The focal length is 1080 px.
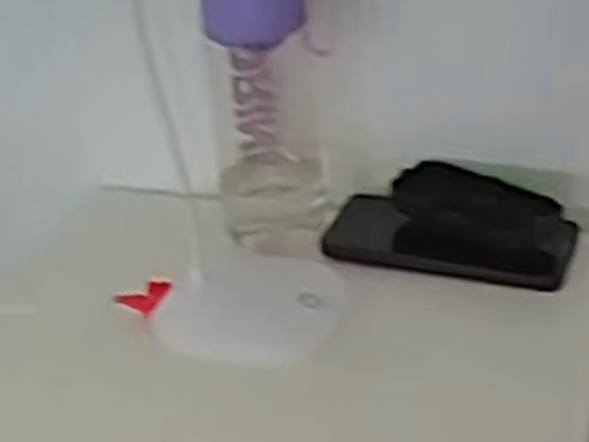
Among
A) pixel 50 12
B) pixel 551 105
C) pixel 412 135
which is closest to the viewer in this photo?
pixel 551 105

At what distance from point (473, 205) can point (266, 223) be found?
0.450 ft

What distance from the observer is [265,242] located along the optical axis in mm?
723

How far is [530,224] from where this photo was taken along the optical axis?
2.136 ft

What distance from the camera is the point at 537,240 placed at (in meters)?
0.657

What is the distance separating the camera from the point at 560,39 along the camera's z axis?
420 mm

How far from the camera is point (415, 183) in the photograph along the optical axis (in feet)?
2.262

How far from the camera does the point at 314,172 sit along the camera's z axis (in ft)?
2.411

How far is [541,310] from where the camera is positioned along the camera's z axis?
642 millimetres

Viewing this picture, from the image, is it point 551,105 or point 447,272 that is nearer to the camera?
point 551,105

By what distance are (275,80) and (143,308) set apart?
0.552 ft

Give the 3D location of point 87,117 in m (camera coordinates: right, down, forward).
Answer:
(-0.149, -0.075, 0.783)

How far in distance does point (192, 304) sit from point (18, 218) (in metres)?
0.332

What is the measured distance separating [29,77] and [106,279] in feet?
0.650

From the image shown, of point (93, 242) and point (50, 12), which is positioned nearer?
point (50, 12)

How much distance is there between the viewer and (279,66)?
68.5 centimetres

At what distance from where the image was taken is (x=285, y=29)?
2.159 ft

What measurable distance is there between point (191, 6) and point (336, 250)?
0.176 meters

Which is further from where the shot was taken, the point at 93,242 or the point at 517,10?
the point at 93,242

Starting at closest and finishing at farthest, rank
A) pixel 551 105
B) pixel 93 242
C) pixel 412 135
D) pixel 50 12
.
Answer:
pixel 551 105, pixel 412 135, pixel 50 12, pixel 93 242

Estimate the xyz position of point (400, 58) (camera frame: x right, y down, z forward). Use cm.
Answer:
(5.2, -7.9, 53.5)

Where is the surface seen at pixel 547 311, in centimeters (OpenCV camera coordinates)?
(14.9, 5.4, 64.1)

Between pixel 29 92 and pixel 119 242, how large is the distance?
0.466 feet
